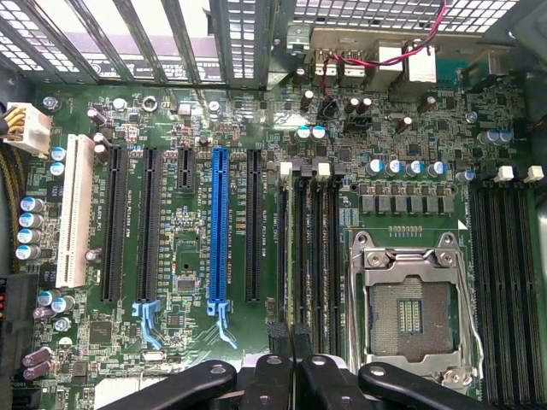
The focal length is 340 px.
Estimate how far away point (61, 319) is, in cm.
19.0
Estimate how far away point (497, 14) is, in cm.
17.8
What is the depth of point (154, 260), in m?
0.199
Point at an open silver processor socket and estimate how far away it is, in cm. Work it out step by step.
Pixel: (410, 311)
Edge pixels: (346, 310), (473, 312)
Size in the image = sqrt((473 - 346)^2 + (312 - 310)^2) = 127 px
Actual size: about 8.0 cm
Distance = focal length * actual size / size in the image = 340 * 8.0 / 127 = 21.4 cm
